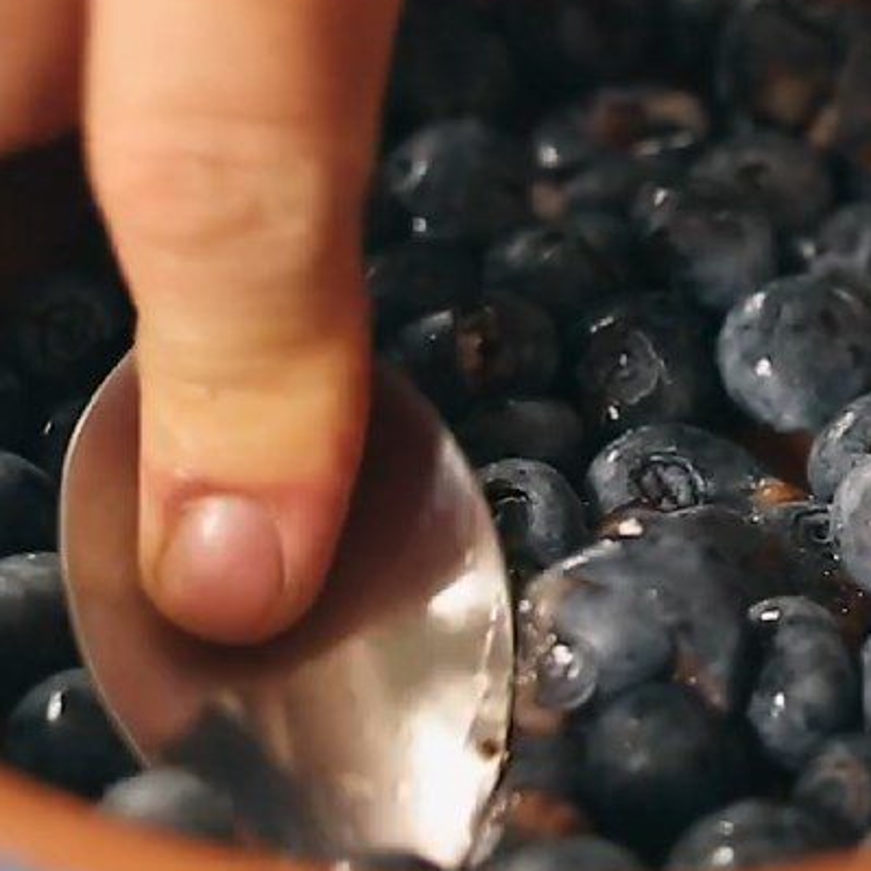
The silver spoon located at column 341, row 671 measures 4 cm across.
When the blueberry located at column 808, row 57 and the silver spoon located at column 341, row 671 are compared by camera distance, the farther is the blueberry.
